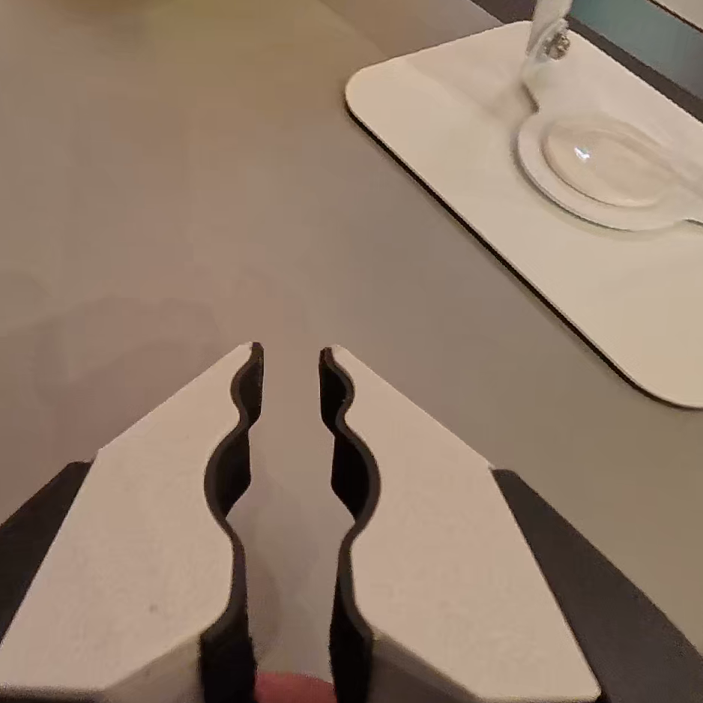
Question: point [626, 463] further than 15 cm from cam
Reply YES or NO.
Answer: YES

Question: How far does the camera sit from point [519, 498]? Round it.
Answer: 9 cm

Question: What's the camera depth reading for point [246, 103]? Round it.
Answer: 30 cm

Question: Tell which is farther away: point [405, 572] or point [10, 365].
Answer: point [10, 365]

Question: What distance separates point [205, 670] from the camera? Round it.
Answer: 7 cm

Question: What distance separates point [372, 531] from the camera? Round it.
Answer: 8 cm

Question: How far is point [205, 670] away from point [519, 498]? Round it.
Answer: 5 cm

